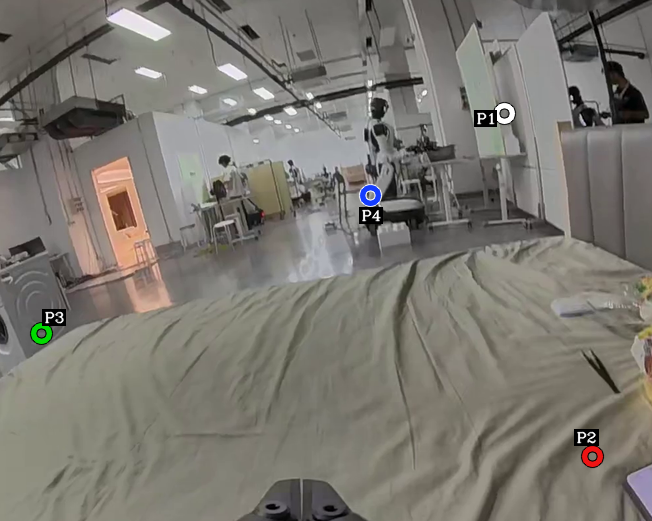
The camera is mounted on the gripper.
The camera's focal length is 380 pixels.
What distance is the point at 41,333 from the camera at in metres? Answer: 2.26
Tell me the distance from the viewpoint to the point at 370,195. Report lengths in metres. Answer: 4.29
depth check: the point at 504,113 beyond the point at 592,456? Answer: Yes
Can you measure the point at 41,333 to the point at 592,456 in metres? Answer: 3.15
